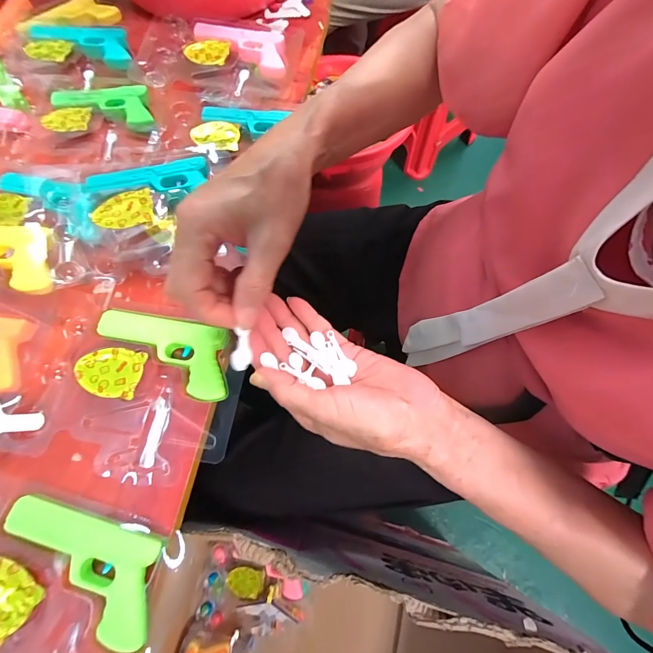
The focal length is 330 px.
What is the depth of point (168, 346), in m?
0.270
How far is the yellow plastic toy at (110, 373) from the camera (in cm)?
26.8
